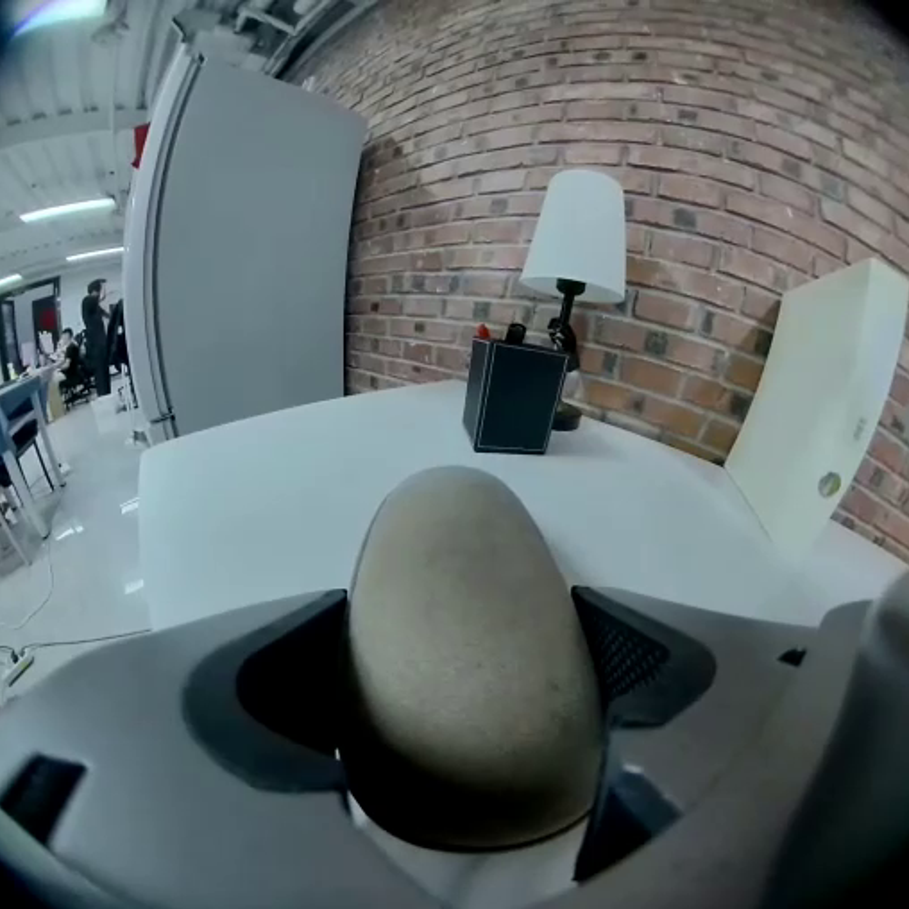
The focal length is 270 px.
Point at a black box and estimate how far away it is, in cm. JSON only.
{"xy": [514, 380], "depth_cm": 26.2}
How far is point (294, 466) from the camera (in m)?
0.223
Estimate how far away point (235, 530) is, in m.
0.145
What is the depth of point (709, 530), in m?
0.217
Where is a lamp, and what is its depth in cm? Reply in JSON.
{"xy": [577, 253], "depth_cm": 29.3}
